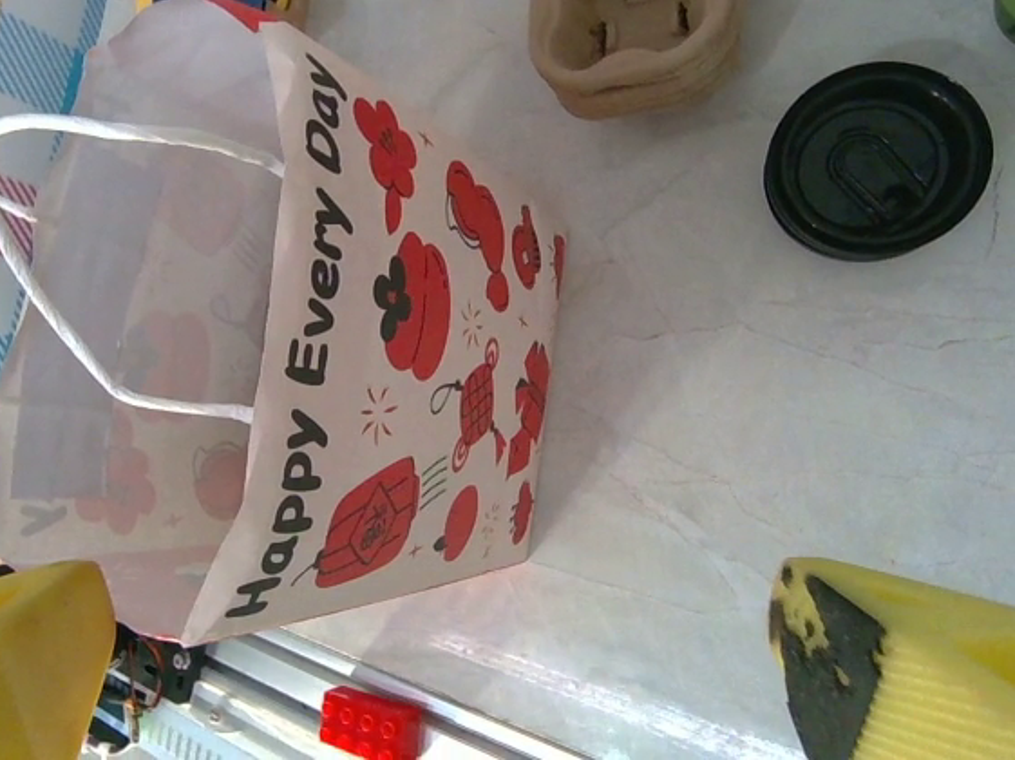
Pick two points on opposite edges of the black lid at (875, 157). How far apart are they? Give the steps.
Real span ≈ 8.8 cm
Edges: (834, 74), (919, 244)
Apparent span = √((919 - 834)² + (244 - 74)²) = 190 px
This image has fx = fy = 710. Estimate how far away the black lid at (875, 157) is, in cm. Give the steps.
Distance = focal length · real span / apparent span = 710 · 8.8 / 190 = 32.9 cm
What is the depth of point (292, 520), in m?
0.218
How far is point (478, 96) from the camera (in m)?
0.505
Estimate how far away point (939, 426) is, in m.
0.331
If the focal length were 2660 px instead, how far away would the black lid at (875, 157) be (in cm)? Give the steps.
Distance = focal length · real span / apparent span = 2660 · 8.8 / 190 = 123.2 cm
